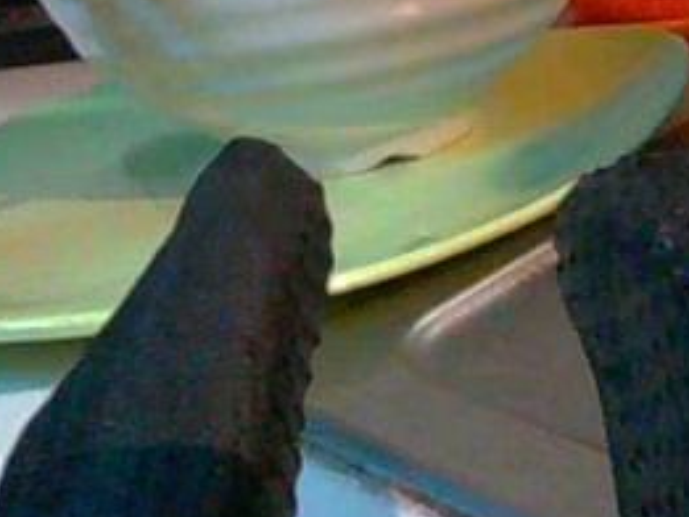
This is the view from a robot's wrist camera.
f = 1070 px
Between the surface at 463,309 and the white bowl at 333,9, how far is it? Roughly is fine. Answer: 7 centimetres
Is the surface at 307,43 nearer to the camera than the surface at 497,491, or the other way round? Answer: the surface at 497,491
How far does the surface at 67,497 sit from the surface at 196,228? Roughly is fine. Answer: 3 centimetres
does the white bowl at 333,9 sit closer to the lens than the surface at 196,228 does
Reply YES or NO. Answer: NO
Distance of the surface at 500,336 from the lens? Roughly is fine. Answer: 20 centimetres
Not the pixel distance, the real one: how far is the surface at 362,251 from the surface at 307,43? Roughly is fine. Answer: 5 centimetres
